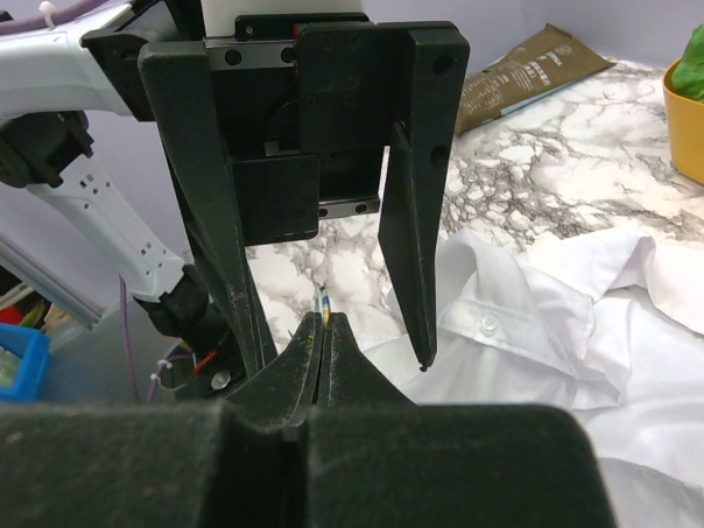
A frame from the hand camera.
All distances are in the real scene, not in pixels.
Query: Let me check the distance from pixel (244, 388) to pixel (174, 224).
Result: 34.0 in
Query: What's the range from the camera to pixel (385, 336)?
Result: 22.2 in
Query: Depth reading at pixel (392, 259)?
Result: 8.2 in
Query: Which is at less depth: pixel (34, 220) or pixel (550, 463)?
Result: Pixel (550, 463)
Query: I'm trying to tell which is farther from the camera, pixel (535, 233) or pixel (174, 224).
Result: Pixel (174, 224)
Query: pixel (244, 388) further than 2 in from cam
Answer yes or no.
Result: Yes
